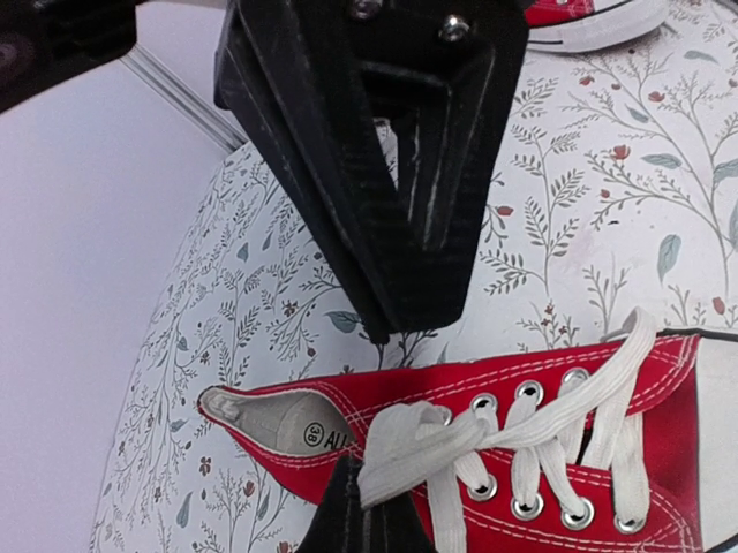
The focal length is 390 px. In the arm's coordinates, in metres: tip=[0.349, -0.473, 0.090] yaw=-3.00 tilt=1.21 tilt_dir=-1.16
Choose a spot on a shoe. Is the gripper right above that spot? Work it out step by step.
Shoe: pixel (626, 423)
Where the gripper would land: (418, 481)
Gap right in the picture ≈ 0.065 m
Gap up in the picture ≈ 0.006 m
Picture right, in the arm's axes = (cos(yaw), sin(yaw)) = (cos(-3.00), sin(-3.00)) = (-0.990, -0.141)
Picture up, in the arm's axes = (-sin(yaw), cos(yaw)) = (0.141, -0.990)
Move = gap right × picture right + gap up × picture up = 0.065 × (-0.990, -0.141) + 0.006 × (0.141, -0.990) = (-0.064, -0.015) m
Goal = tip + move = (0.349, -0.473) + (-0.064, -0.015) = (0.285, -0.488) m
Length of the move = √((-0.064)² + (-0.015)²) = 0.066 m
Lined up (within 0.02 m)? 0.066 ≥ 0.02, so no
